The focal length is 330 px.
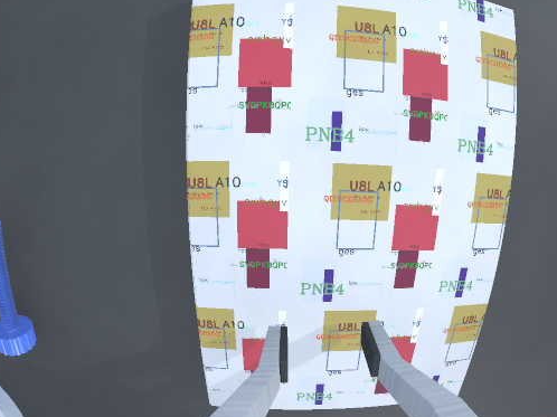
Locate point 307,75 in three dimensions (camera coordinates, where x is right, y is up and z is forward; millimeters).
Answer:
(10, 47, 109)

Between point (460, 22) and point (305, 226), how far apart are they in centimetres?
10.2

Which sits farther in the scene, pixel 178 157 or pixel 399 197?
pixel 178 157

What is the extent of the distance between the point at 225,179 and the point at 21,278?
5.89 inches

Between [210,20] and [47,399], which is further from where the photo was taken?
[47,399]

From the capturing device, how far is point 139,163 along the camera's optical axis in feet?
0.46

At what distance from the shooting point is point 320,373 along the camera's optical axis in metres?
0.14

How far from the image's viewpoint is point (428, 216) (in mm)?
118

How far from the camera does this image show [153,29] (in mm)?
126

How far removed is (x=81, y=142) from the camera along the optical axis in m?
0.14

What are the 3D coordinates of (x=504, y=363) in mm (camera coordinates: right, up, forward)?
(143, -98, 159)

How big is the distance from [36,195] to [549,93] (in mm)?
274

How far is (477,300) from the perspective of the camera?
0.13m

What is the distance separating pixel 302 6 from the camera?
0.340 feet

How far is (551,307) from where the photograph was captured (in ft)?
0.49

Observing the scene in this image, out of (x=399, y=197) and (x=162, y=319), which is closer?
(x=399, y=197)

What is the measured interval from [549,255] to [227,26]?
19.8 cm
